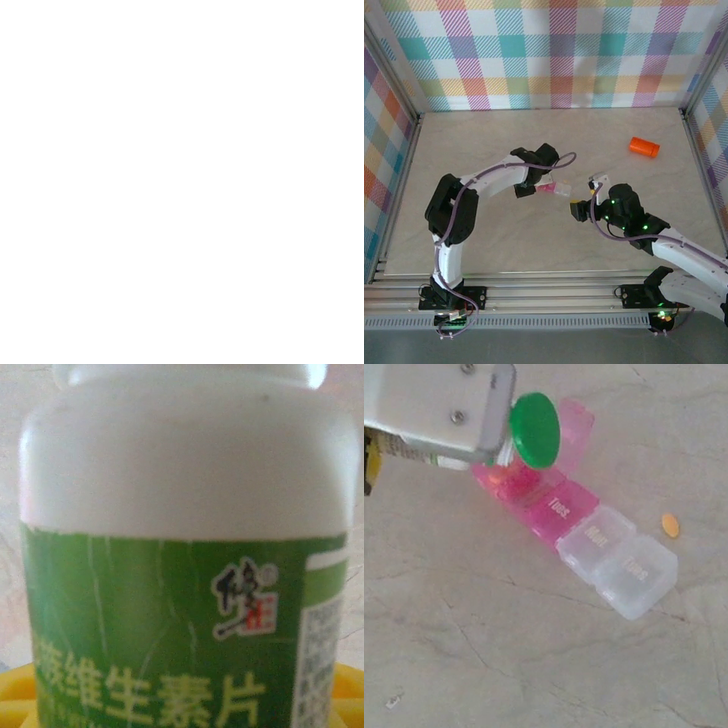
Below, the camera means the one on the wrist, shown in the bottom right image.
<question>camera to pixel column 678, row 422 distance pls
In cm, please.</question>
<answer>Approx. 33.0 cm.</answer>
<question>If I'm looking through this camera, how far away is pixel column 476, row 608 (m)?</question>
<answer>Approx. 0.282 m.</answer>
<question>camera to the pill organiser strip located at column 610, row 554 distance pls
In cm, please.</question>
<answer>Approx. 25.9 cm.</answer>
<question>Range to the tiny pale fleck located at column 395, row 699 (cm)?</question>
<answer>Approx. 26.2 cm.</answer>
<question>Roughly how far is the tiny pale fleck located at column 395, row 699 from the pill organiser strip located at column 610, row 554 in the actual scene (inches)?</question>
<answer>Approx. 5.5 in.</answer>
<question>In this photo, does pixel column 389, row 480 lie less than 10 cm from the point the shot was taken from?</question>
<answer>No.</answer>
